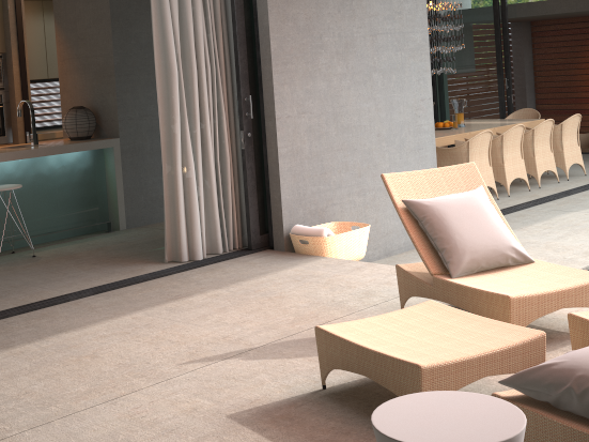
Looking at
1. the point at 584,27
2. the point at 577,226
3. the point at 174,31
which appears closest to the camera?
the point at 174,31

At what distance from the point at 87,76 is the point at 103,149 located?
2.60ft

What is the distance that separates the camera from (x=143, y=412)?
440 centimetres

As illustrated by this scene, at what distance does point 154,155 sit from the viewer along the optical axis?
9.48m

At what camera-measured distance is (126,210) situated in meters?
9.28

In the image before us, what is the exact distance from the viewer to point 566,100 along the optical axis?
1966 cm

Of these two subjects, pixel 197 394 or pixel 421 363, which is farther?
pixel 197 394

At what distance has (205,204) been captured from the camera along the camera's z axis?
25.4 feet

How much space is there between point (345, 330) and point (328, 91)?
12.9 ft

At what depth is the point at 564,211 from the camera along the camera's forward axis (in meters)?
10.6

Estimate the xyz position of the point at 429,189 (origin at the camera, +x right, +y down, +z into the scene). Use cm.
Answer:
(82, -19, 583)

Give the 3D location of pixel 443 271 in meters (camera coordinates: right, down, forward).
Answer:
(0.83, 0.27, 5.48)

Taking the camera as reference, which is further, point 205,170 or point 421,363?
point 205,170

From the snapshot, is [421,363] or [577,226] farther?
[577,226]

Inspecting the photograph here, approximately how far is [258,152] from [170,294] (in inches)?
68.3

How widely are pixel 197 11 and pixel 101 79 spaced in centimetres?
215

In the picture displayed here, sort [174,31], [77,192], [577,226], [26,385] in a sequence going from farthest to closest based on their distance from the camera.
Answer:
[577,226] > [77,192] > [174,31] > [26,385]

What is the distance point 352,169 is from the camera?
839cm

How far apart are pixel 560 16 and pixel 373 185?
1092cm

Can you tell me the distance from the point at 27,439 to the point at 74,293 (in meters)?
2.61

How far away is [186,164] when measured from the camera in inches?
294

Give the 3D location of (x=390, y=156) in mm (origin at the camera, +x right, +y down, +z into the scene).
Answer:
(885, -596, 8779)

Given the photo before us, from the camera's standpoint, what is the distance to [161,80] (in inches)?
290
